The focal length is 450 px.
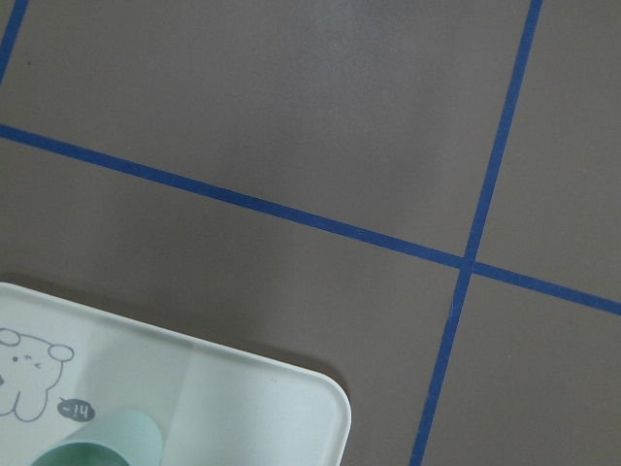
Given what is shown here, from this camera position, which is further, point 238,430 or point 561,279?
point 561,279

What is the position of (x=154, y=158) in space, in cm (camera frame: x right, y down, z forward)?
(-12.5, -5.8, 35.8)

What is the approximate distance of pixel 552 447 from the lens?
0.370 meters

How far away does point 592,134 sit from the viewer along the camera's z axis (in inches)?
15.11

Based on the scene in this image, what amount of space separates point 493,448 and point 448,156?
24.2cm

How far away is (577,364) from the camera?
0.374 meters

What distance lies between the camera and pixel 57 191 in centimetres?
35.1

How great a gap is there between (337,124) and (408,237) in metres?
0.110

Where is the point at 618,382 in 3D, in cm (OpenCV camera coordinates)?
(26.0, 12.8, 37.6)

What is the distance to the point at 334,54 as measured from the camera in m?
0.371

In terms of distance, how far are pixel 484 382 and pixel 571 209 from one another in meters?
0.164

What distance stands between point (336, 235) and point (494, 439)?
0.695 feet

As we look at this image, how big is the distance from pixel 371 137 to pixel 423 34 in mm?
100

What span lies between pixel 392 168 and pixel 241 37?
164mm

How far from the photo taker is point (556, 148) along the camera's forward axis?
15.00 inches

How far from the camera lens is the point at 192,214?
358 mm

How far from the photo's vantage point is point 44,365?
34.1cm

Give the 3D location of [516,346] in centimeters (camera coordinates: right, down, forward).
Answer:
(17.1, 9.5, 37.1)

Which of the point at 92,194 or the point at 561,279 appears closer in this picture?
the point at 92,194

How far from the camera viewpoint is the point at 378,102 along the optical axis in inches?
14.66
